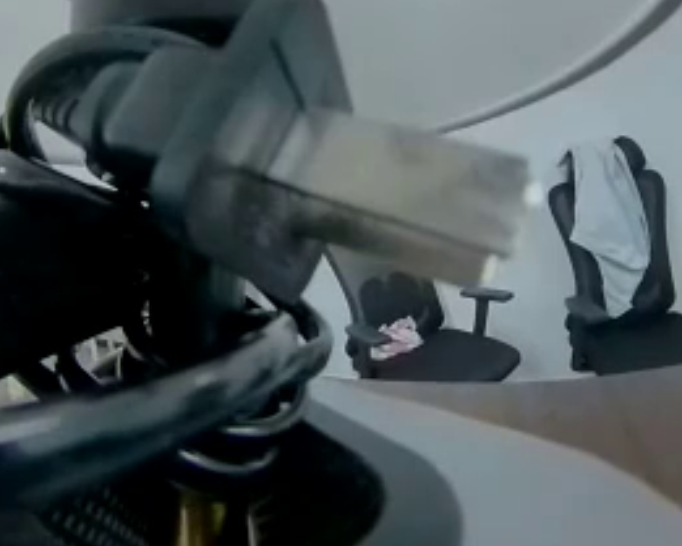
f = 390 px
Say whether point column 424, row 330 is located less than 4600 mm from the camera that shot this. Yes.
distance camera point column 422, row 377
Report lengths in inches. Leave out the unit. 59.1
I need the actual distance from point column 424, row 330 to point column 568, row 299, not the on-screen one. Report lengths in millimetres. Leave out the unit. 620
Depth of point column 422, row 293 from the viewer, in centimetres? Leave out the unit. 186.5
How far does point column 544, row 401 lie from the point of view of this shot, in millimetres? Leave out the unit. 672
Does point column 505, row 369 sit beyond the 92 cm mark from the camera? Yes.
